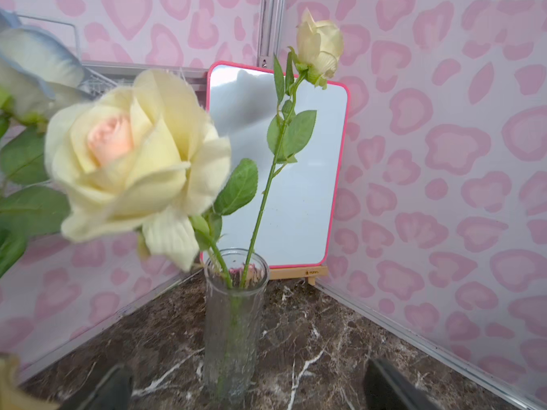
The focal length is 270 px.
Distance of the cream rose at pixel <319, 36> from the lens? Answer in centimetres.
31.8 cm.
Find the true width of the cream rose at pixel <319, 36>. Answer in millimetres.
57 mm.
